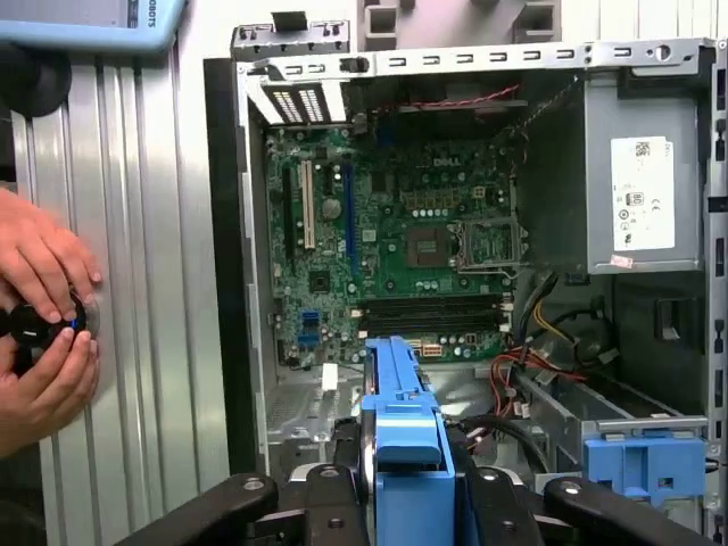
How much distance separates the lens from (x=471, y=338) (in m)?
0.456

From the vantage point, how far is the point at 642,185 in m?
0.310

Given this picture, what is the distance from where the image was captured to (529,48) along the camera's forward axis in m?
0.291

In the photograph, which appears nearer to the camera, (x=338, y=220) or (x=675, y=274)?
(x=675, y=274)

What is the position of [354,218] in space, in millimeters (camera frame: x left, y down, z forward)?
(10, -59, 449)

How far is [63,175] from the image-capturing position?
18.53 inches

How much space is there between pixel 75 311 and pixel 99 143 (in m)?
0.176

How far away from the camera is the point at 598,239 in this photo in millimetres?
313

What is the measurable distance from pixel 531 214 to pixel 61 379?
0.480 m

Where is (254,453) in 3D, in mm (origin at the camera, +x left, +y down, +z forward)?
(76, 122, 312)

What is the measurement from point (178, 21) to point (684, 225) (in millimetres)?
478

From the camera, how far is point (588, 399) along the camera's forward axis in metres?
0.392

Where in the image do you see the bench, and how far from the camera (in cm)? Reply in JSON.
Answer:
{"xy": [148, 284], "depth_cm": 48.1}

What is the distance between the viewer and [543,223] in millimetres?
392

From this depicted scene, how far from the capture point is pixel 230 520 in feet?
0.321

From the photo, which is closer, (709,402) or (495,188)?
(709,402)

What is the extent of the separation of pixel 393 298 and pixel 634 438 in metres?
0.233
